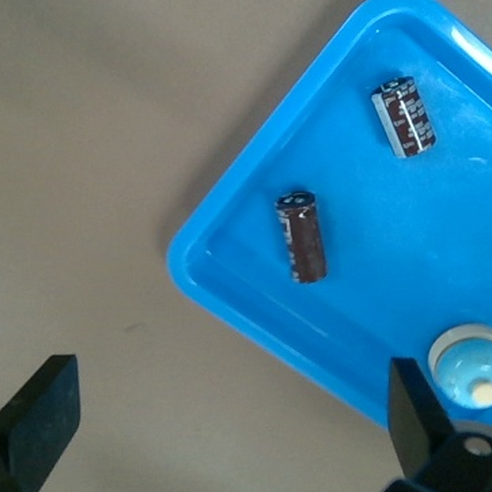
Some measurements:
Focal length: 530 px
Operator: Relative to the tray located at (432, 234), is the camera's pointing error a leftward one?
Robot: yes
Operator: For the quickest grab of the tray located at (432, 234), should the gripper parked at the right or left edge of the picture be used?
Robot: right
